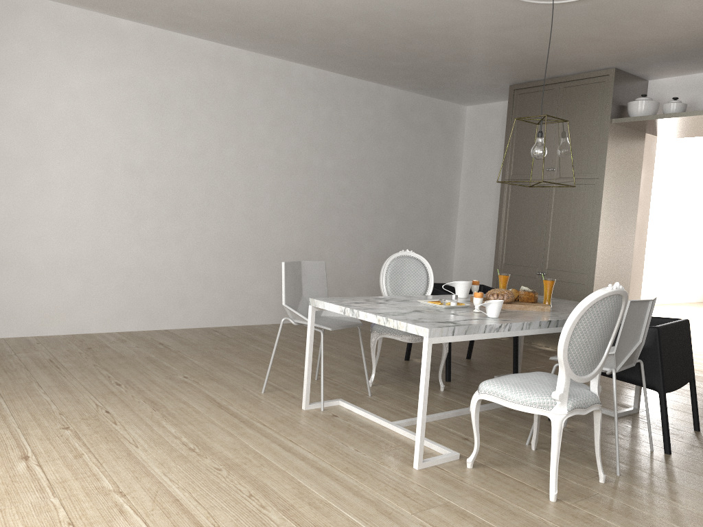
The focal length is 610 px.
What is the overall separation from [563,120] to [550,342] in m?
2.58

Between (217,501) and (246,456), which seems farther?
(246,456)

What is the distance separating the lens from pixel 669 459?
2805mm

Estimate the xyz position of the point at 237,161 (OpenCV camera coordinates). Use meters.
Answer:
(-0.98, -0.87, 5.22)

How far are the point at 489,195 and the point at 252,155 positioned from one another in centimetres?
268

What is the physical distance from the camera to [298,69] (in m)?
5.50

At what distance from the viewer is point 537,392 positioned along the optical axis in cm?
235

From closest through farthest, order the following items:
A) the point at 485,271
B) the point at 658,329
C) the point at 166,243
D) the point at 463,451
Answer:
the point at 463,451, the point at 658,329, the point at 166,243, the point at 485,271

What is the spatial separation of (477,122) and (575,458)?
469 centimetres

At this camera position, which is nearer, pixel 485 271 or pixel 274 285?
pixel 274 285

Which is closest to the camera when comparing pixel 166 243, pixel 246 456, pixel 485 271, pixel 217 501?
pixel 217 501

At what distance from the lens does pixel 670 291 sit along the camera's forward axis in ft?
33.5

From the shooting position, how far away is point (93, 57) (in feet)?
14.6

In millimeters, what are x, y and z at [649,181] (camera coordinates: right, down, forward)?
(2696, -741, 5502)

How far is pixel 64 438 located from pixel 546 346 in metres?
4.10

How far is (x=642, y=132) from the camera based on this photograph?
523cm

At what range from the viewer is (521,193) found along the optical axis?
5.63m

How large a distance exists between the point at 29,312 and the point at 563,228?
4.29 m

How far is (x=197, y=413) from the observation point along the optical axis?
297cm

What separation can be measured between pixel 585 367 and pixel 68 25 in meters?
4.10

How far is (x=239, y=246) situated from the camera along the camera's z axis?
5.32m

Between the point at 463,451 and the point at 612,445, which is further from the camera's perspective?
the point at 612,445

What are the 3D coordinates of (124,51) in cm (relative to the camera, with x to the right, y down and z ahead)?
(-171, -159, 458)
